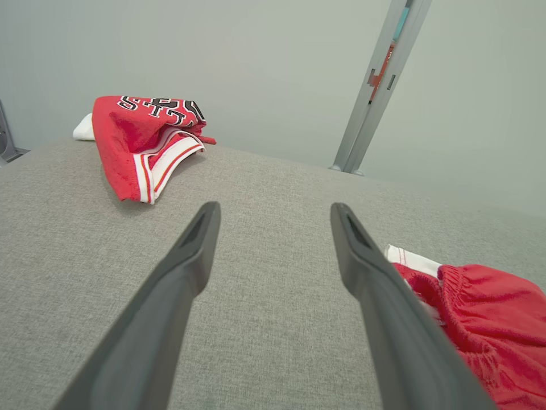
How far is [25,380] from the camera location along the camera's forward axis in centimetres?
16.0

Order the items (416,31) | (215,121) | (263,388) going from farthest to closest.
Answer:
(215,121) > (416,31) > (263,388)

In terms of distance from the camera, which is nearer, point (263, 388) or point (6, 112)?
point (263, 388)

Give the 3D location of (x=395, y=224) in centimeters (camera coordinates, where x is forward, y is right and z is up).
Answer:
(35.5, 15.5, -2.4)

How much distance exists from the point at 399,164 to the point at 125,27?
76.4cm

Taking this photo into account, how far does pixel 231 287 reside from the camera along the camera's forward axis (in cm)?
23.4

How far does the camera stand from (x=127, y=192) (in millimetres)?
264

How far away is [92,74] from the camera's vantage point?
26.30 inches

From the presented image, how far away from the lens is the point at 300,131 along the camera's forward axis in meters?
0.725

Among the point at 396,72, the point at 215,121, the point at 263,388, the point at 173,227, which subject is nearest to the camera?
the point at 263,388

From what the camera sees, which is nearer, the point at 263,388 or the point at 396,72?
the point at 263,388

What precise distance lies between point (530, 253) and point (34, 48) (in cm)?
107.8

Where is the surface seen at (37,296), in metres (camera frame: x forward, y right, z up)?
(0.197, -0.173, -0.068)

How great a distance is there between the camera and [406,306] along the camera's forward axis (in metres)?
0.066

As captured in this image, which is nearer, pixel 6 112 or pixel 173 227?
pixel 173 227

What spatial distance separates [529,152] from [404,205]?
0.593m

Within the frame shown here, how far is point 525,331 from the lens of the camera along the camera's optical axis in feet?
0.667

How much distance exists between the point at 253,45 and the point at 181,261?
0.657 meters

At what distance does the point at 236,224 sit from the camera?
29.4 centimetres

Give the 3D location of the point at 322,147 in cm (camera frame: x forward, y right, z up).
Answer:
(74.8, 13.4, 15.5)

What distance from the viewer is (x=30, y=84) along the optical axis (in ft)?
2.256

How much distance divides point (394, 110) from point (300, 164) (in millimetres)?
376

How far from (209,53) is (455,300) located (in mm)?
661
